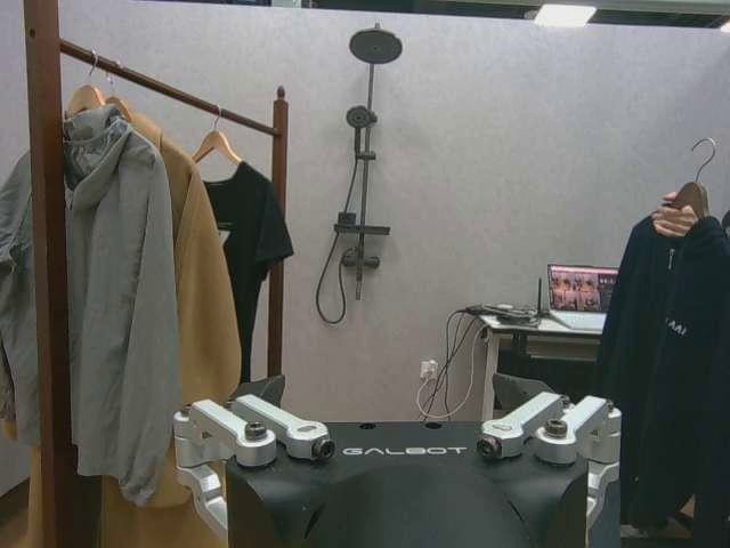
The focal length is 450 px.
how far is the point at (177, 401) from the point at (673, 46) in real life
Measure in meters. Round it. The distance is about 2.7 meters.
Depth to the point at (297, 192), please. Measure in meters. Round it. I'd say 2.3 meters.
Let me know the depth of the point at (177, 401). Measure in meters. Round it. 0.8 meters, roughly.
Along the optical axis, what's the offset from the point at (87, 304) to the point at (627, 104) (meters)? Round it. Around 1.4 meters, I think.
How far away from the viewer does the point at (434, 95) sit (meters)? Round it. Roughly 2.2 meters.
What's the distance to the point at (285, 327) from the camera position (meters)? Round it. 2.4 meters or so.
